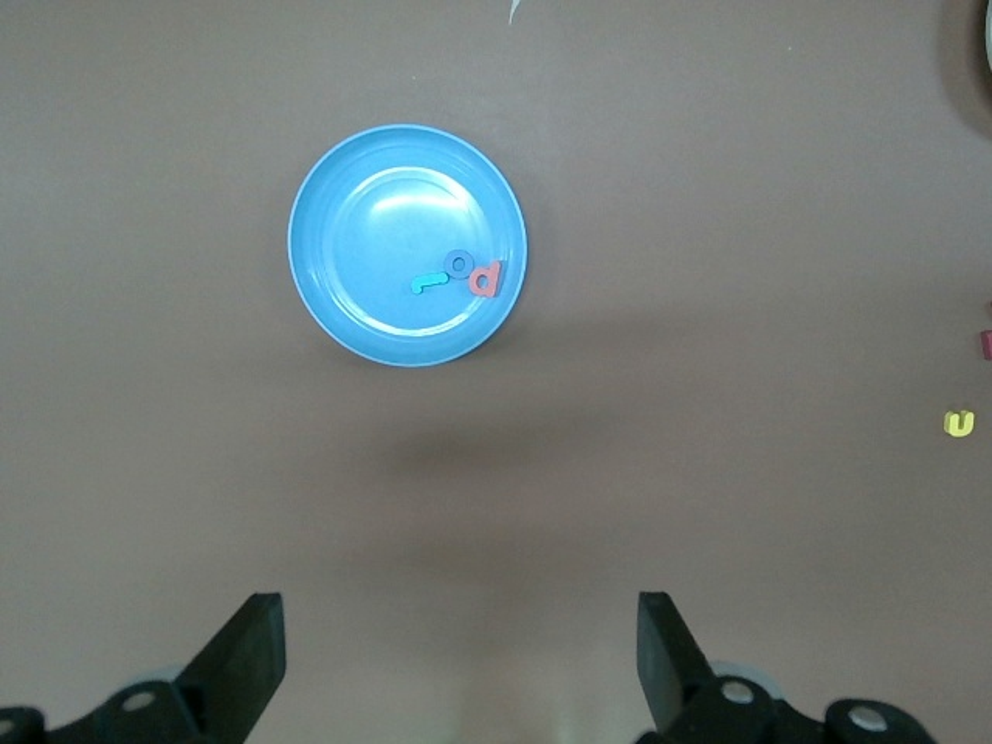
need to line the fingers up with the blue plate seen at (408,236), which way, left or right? left
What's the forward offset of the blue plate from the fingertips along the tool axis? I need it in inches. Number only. 14.4
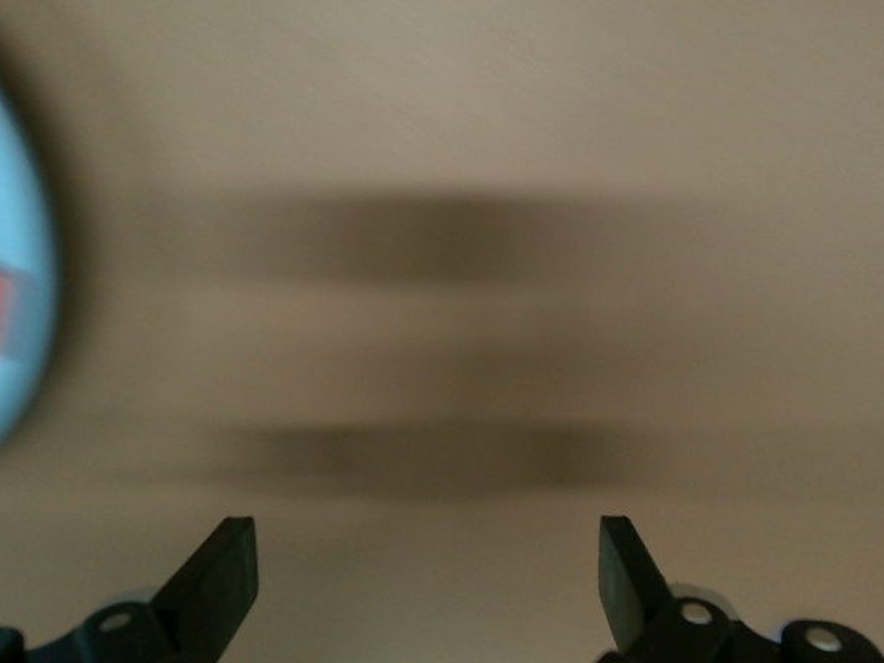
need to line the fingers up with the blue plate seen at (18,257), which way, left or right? left
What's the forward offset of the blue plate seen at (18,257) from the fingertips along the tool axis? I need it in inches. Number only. 0.9
